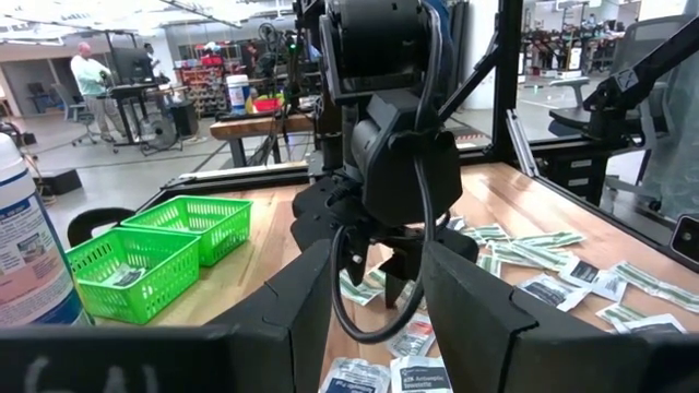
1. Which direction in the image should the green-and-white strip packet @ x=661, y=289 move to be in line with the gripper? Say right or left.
left
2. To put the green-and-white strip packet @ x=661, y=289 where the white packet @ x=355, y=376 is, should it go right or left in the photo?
left
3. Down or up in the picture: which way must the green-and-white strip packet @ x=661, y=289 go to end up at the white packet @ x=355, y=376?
down
